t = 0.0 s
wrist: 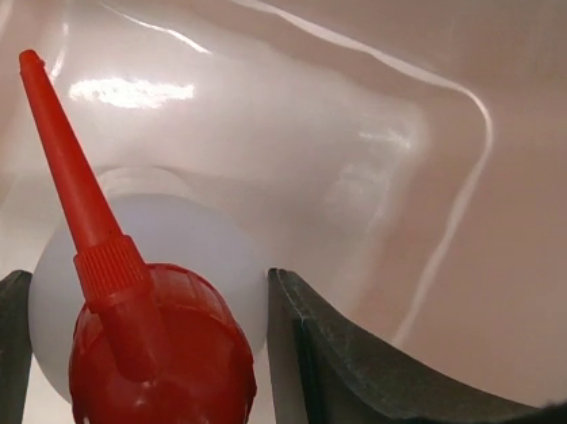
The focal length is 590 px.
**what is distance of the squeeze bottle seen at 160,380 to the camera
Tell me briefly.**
Close to 88 millimetres.

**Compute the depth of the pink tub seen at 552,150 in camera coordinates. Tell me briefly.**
The camera is 189 millimetres from the pink tub seen at 552,150.

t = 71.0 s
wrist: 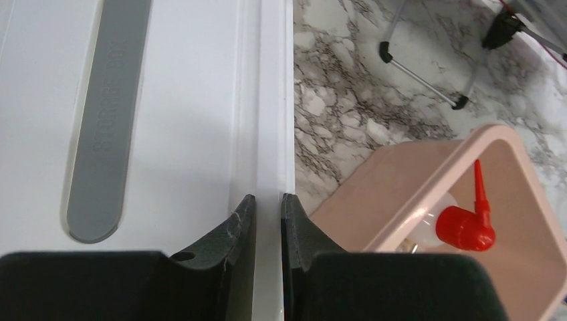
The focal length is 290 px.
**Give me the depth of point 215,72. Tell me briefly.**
Depth: 194 millimetres.

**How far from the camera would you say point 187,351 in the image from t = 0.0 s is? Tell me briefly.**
Roughly 92 millimetres.

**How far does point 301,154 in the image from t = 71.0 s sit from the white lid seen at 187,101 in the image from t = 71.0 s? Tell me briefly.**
Roughly 163 millimetres in a straight line.

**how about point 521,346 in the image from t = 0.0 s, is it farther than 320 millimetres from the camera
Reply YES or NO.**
NO

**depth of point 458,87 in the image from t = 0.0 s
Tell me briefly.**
Roughly 219 millimetres.

